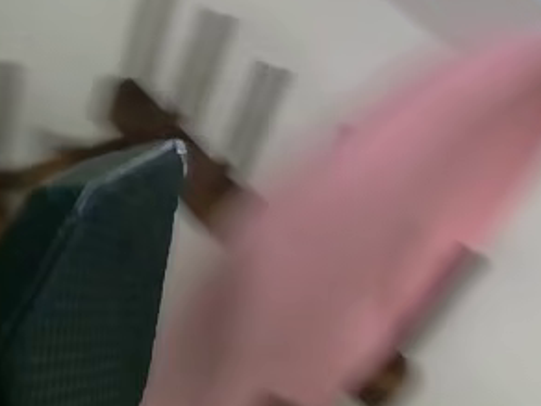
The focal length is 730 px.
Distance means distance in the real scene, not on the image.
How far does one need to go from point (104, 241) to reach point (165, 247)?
0.066 feet

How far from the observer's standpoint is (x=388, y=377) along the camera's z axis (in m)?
0.311

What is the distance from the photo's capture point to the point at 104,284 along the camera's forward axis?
0.079m

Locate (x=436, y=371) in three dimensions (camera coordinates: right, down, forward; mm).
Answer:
(77, 78, 341)

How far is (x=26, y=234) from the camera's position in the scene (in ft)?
0.238

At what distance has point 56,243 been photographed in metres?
0.070

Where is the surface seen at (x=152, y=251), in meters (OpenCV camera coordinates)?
(-0.014, 0.006, 0.093)

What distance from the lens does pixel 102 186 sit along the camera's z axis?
7.9cm

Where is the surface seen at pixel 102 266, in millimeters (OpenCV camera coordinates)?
(-17, 6, 78)

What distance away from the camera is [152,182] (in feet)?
0.301

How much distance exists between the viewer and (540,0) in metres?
0.682

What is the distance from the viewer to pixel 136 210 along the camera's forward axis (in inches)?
3.43

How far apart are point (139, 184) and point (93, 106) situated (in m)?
0.299

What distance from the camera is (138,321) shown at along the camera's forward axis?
0.290 feet
